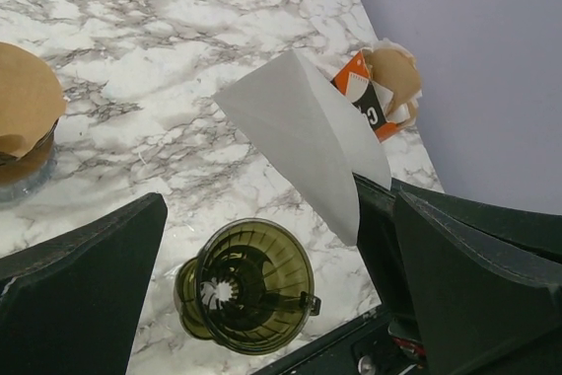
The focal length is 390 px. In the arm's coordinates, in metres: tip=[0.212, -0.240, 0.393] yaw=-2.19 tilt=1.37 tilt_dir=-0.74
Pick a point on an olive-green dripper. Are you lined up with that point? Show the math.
Olive-green dripper: pixel (245, 296)
Spot straight below the gripper: (121, 297)
Gap right in the picture ≈ 0.092 m
Gap up in the picture ≈ -0.007 m
Picture right, in the arm's axes = (cos(yaw), sin(yaw)) = (cos(-2.19), sin(-2.19)) = (-0.580, -0.814)
Picture up, in the arm's axes = (-sin(yaw), cos(yaw)) = (0.814, -0.580)
Move = gap right × picture right + gap up × picture up = 0.092 × (-0.580, -0.814) + (-0.007) × (0.814, -0.580) = (-0.059, -0.071) m
Target = tip + move = (0.212, -0.240) + (-0.059, -0.071) = (0.153, -0.311) m
Distance to move = √((-0.059)² + (-0.071)²) = 0.092 m
Lined up (within 0.02 m)? 0.092 ≥ 0.02, so no
